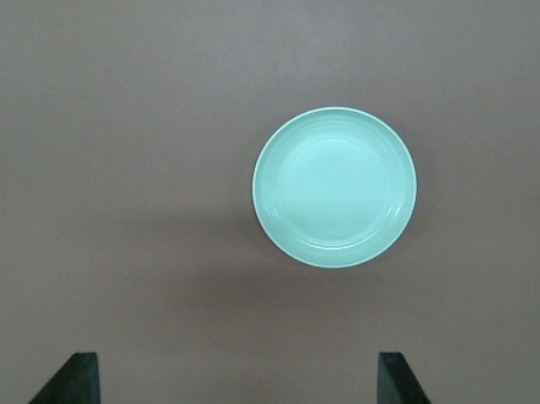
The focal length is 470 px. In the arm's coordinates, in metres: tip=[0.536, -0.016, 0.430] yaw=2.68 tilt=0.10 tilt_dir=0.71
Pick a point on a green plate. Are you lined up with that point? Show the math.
Green plate: pixel (334, 181)
Where the gripper would land: (275, 171)
Offset right in the picture ≈ 0.074 m
Offset up in the picture ≈ -0.016 m
Picture right, in the arm's axes = (cos(yaw), sin(yaw)) = (cos(2.68), sin(2.68)) = (-0.895, 0.445)
Picture up, in the arm's axes = (-sin(yaw), cos(yaw)) = (-0.445, -0.895)
Move = offset right * picture right + offset up * picture up = 0.074 * (-0.895, 0.445) + (-0.016) * (-0.445, -0.895) = (-0.059, 0.047) m
Target = tip + move = (0.536, -0.016) + (-0.059, 0.047) = (0.477, 0.031) m
Length of the move = sqrt((-0.059)^2 + 0.047^2) = 0.075 m
Lined up (within 0.02 m)? 0.075 >= 0.02, so no
